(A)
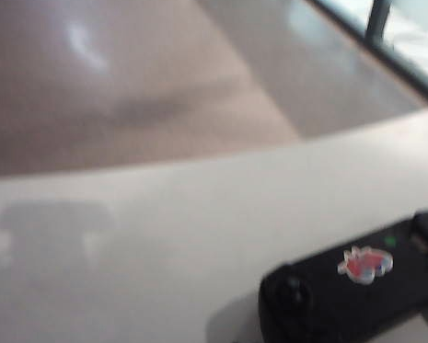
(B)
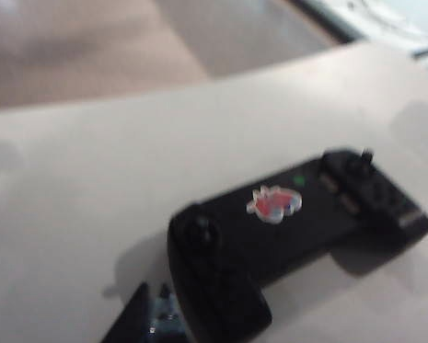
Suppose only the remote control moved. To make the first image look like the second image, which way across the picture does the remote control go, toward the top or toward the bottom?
Toward the top.
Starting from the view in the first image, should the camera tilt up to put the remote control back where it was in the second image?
No.
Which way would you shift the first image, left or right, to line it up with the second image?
Left.
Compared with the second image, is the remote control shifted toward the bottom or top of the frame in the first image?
Bottom.
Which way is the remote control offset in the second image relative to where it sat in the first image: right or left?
Left.
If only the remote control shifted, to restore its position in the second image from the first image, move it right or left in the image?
Left.
